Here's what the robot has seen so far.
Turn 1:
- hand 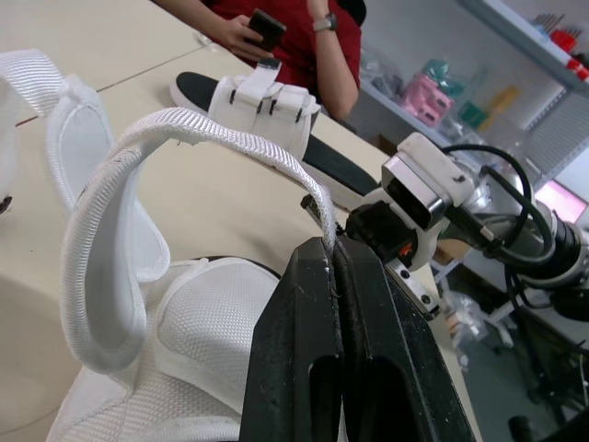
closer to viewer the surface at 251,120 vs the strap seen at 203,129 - The strap seen at 203,129.
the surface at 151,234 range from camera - 0.156m.
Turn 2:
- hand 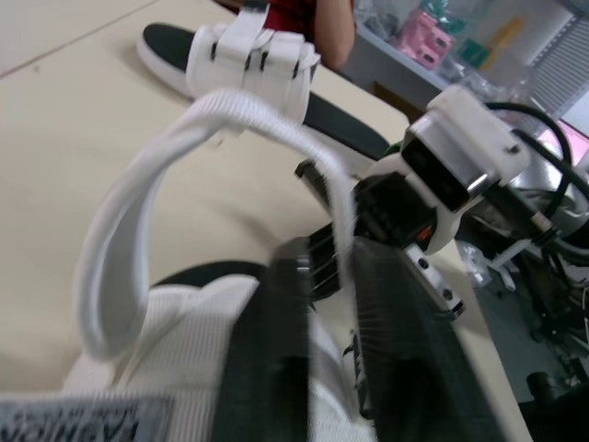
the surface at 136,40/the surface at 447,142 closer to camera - The surface at 447,142.
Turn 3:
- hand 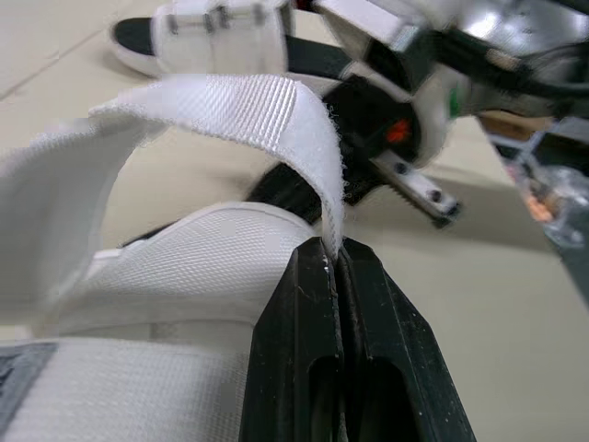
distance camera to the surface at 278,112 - 0.079m.
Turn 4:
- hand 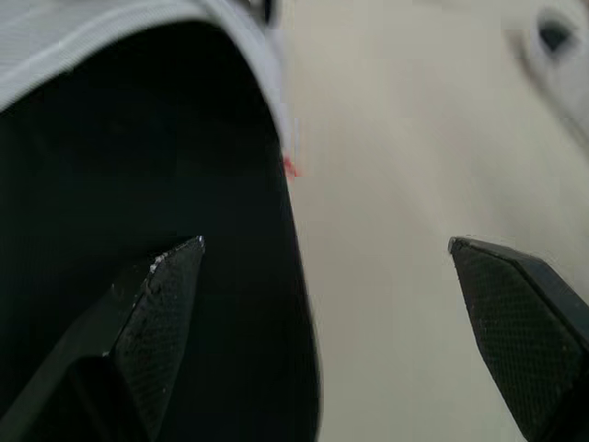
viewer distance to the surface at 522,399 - 0.068m.
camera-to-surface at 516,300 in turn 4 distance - 0.070m.
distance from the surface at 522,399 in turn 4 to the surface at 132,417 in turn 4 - 0.071m.
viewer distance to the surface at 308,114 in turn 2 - 0.346m.
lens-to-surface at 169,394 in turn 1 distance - 0.111m.
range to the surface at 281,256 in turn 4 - 0.109m.
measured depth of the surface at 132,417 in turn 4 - 0.062m.
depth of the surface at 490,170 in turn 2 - 0.143m.
